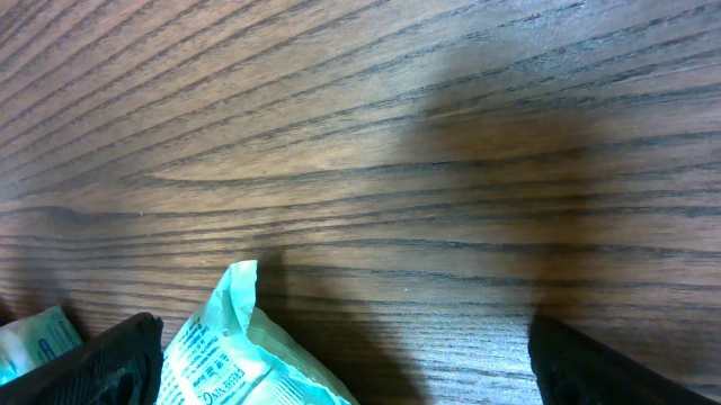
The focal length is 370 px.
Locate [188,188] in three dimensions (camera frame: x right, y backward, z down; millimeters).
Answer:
(-61, -131, -4)

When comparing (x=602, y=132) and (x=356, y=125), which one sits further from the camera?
(x=356, y=125)

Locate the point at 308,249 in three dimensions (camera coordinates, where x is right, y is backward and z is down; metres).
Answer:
(-0.016, -0.118, 0.016)

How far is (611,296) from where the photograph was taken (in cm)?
8.9

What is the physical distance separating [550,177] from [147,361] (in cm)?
10.7

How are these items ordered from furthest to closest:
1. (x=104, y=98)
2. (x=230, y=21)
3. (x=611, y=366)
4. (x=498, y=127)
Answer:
(x=104, y=98) > (x=230, y=21) > (x=498, y=127) > (x=611, y=366)

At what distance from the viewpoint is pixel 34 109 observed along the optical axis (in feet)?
0.502

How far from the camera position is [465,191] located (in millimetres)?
96

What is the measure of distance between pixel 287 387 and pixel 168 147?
0.298 feet

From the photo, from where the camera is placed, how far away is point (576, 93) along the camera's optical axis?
8.2 centimetres

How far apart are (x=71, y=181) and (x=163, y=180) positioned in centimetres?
5.5

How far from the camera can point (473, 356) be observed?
0.106 metres

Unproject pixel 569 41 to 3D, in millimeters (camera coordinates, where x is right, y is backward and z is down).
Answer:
(47, -80, -36)

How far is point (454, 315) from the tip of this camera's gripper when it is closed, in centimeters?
3.0

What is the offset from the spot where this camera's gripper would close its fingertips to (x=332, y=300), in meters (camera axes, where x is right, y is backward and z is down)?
(-0.008, -0.024, -0.002)

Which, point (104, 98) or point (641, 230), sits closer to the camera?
point (641, 230)

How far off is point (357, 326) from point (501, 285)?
1.86 inches

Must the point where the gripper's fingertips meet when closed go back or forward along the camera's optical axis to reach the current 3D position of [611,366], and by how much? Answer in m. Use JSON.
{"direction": "back", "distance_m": 0.027}

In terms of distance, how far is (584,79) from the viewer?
8.1 centimetres

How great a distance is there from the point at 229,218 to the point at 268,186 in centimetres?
2.2

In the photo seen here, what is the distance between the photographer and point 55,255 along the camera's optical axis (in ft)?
0.563

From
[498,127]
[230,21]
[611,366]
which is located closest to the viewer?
[611,366]

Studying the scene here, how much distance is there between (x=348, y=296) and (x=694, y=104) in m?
0.098

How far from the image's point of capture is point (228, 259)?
0.433 feet

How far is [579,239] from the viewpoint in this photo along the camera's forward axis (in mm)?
89

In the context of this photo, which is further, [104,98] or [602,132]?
[104,98]

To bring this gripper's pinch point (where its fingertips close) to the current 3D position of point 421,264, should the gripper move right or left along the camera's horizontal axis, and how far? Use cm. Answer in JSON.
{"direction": "right", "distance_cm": 1.9}
